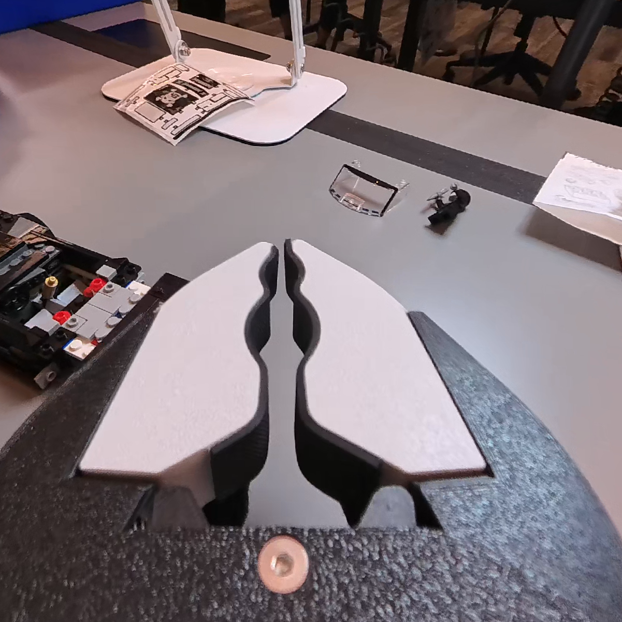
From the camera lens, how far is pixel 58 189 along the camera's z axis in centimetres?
29.1

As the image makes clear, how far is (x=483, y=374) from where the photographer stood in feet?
0.276

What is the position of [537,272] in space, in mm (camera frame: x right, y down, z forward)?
(139, -27, 268)

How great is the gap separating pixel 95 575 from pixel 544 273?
282mm

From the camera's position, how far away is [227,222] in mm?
281

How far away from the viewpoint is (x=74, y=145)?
33.2cm

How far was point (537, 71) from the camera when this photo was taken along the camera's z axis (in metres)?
2.003

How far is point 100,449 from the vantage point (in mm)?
67

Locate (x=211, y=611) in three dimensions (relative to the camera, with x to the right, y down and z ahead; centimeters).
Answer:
(-1.1, 3.2, 4.9)

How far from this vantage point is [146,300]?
0.197 metres

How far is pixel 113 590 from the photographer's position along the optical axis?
5.0cm

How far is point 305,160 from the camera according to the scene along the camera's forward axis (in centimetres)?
33.7

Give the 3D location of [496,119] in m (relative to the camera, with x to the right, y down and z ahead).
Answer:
(0.182, -0.193, 0.407)
